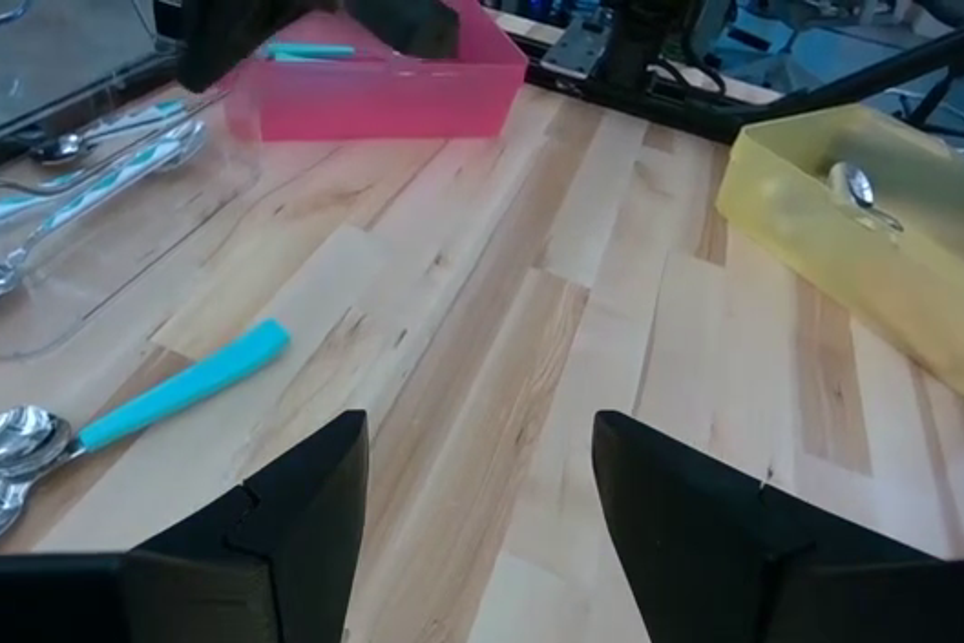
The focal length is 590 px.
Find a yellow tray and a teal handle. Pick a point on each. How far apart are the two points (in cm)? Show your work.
Yellow tray: pixel (919, 280), depth ≈ 37.7 cm
Teal handle: pixel (241, 358), depth ≈ 30.7 cm
Gap in the image plane ≈ 41.5 cm
Depth gap = 37.7 − 30.7 = 7.0 cm
Total distance = √(gap in the image plane² + depth gap²) = √(41.5² + 7.0²) = 42.1 cm
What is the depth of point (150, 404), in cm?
28.0
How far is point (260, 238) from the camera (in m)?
0.39
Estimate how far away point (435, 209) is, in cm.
44.0
